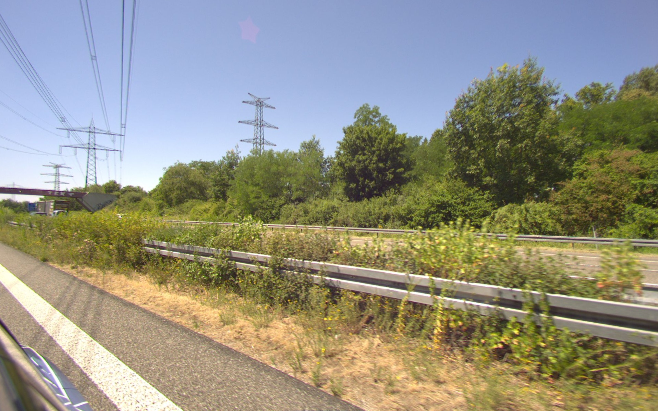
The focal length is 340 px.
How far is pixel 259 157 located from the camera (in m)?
44.4

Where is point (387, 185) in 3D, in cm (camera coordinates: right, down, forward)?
(620, -175, 3343)

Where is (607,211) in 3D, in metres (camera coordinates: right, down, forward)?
(16.59, 0.42, 20.00)

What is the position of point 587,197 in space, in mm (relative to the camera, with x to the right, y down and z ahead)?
(15482, -379, 20074)

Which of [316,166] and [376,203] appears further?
[316,166]

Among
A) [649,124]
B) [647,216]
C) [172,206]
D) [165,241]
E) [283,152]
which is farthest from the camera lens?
[172,206]

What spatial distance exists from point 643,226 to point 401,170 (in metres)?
16.7

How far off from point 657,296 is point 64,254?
547 inches

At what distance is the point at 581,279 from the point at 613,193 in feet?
77.5

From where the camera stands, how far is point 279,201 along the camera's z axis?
1592 inches

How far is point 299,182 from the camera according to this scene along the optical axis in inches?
1451

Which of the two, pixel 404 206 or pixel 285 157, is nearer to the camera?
pixel 404 206

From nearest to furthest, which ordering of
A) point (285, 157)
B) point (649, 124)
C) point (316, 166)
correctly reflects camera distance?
point (649, 124)
point (316, 166)
point (285, 157)

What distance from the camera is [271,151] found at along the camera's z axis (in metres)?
44.5

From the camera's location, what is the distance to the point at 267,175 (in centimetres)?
4070

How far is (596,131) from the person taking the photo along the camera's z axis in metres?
26.8

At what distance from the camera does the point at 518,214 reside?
74.6 ft

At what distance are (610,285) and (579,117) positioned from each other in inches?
1329

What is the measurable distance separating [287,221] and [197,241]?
97.3 feet

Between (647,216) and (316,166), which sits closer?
(647,216)

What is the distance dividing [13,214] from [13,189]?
67.4 m

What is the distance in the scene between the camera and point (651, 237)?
1811 centimetres

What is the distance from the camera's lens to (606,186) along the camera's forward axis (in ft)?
65.5
